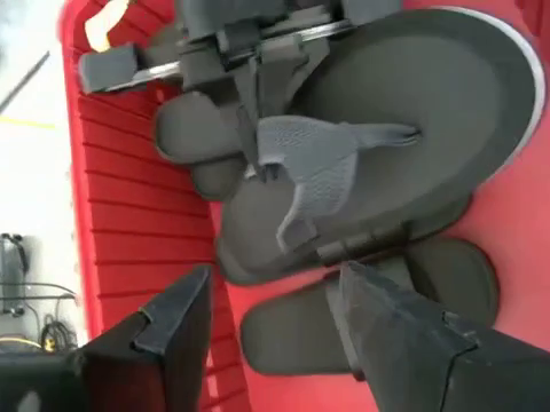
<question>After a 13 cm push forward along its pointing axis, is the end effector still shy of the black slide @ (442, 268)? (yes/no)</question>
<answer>Yes</answer>
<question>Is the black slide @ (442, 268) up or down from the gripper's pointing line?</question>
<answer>Down</answer>
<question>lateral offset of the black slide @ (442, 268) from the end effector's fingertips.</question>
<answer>16.4 cm to the right</answer>
